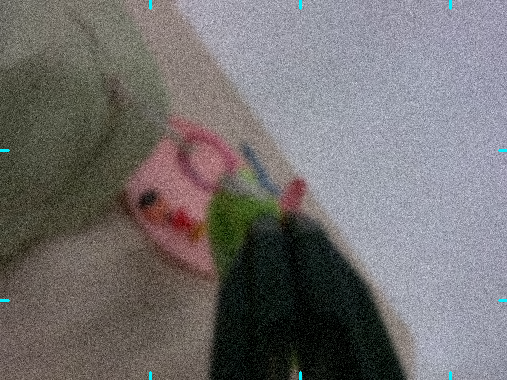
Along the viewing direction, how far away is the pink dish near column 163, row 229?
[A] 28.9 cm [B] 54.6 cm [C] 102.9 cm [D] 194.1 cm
[A] 28.9 cm
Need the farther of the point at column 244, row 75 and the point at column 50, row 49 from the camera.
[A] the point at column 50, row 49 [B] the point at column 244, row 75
[B] the point at column 244, row 75
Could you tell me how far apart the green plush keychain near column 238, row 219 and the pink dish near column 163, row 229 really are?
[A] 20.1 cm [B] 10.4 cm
[A] 20.1 cm
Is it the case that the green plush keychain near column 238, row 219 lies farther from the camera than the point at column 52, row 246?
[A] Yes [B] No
[B] No
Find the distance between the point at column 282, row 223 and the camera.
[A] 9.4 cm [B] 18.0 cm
[A] 9.4 cm
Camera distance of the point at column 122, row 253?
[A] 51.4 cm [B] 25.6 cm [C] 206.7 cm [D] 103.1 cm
[B] 25.6 cm
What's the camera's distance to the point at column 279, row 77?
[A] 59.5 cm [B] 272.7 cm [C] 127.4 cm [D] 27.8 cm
[A] 59.5 cm
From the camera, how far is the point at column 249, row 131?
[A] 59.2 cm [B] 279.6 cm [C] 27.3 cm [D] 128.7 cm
[A] 59.2 cm
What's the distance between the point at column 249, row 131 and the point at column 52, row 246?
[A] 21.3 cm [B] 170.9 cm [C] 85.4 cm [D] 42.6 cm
[D] 42.6 cm
